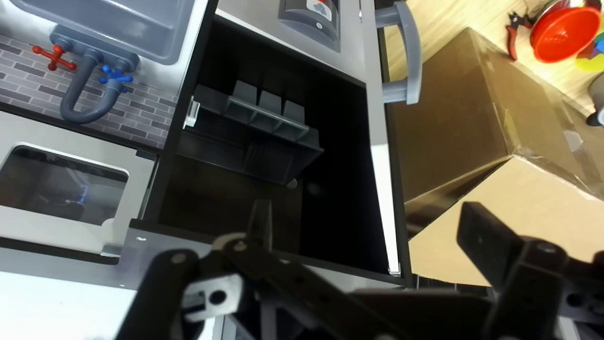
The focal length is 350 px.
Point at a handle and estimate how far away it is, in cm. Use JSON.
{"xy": [512, 32], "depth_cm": 70.6}
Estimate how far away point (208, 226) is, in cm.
59.5
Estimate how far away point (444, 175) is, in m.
0.649
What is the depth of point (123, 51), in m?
0.591
